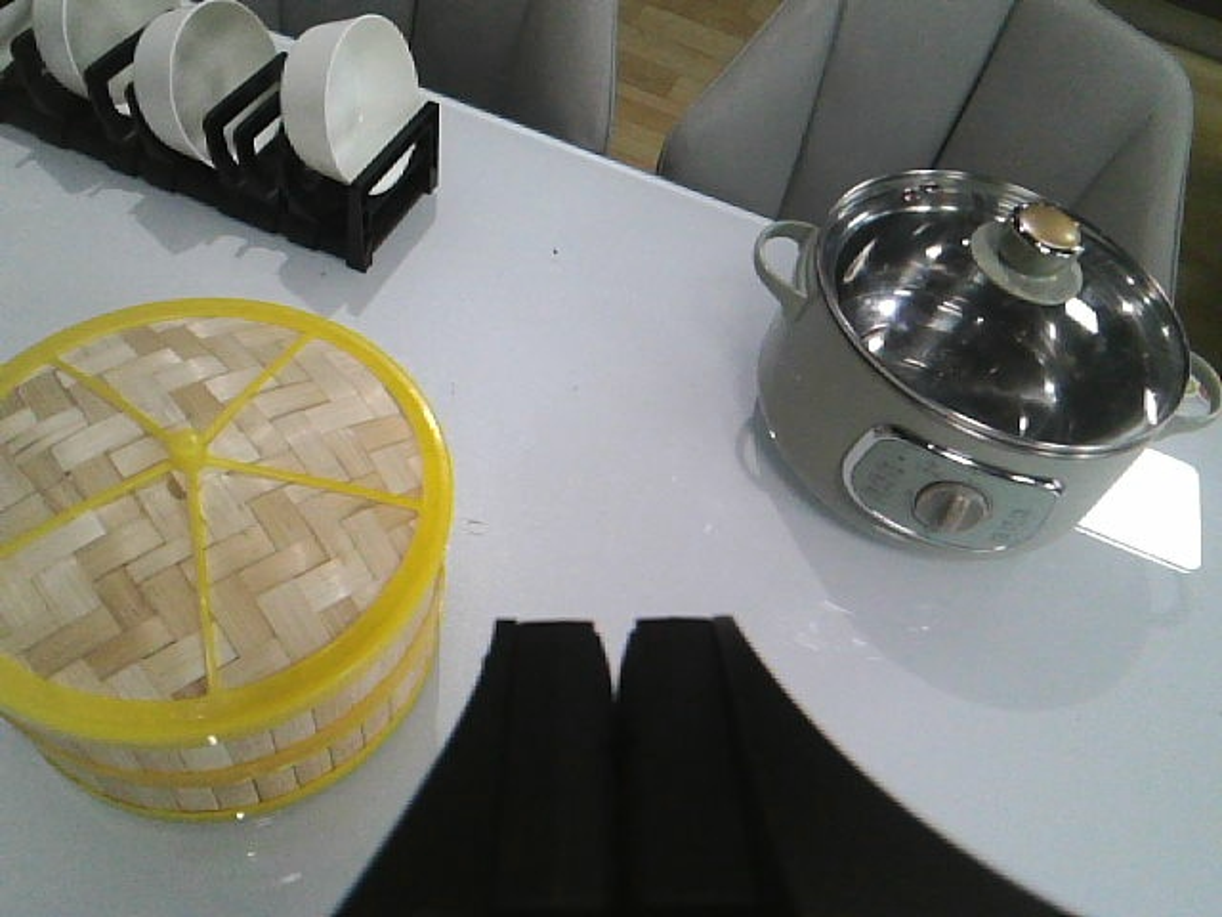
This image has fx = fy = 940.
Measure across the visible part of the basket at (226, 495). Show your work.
Actual size ≈ 25.1 cm
Edge pixels: (226, 300), (226, 816)
Apparent size = 816 - 300 = 516 px
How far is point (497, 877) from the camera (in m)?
0.07
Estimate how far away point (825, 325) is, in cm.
56.8
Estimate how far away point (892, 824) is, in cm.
7.5
